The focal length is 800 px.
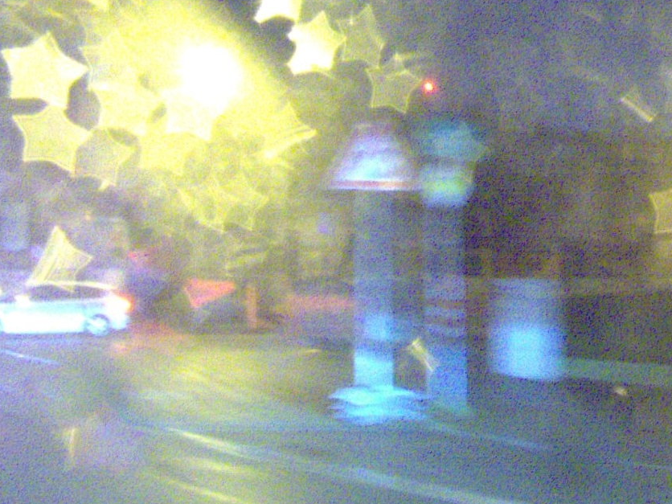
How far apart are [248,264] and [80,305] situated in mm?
14351

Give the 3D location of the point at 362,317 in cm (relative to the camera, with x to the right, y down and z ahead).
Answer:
(59, 130, 1654)

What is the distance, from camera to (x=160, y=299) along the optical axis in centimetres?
3874

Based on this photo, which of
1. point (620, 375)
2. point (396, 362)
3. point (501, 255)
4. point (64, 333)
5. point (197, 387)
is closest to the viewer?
point (620, 375)

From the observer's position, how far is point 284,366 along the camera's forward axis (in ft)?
48.2

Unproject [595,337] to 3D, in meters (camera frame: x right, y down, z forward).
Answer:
(3.82, 1.22, 11.42)

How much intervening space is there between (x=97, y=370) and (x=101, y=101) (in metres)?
31.8

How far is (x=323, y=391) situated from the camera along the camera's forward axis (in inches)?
421

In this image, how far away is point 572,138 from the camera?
25424 millimetres

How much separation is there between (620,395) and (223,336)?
2028 cm

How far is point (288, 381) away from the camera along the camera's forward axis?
1205cm

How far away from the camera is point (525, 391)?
11.5 meters

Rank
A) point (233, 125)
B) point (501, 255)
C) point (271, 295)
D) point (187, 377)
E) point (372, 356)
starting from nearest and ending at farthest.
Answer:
1. point (187, 377)
2. point (372, 356)
3. point (271, 295)
4. point (501, 255)
5. point (233, 125)

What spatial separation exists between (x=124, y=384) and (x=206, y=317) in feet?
62.7

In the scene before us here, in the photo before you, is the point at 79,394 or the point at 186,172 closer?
the point at 79,394

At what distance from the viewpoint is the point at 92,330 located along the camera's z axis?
24.8 m

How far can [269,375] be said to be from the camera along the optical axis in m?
13.2

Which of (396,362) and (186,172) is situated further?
(186,172)

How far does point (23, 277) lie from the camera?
3000cm

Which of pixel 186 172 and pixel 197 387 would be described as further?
pixel 186 172

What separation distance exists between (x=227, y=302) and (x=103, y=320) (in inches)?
307

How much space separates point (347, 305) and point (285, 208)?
65.6 ft

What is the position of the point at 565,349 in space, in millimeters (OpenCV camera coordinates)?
(3580, 1476, 12138)
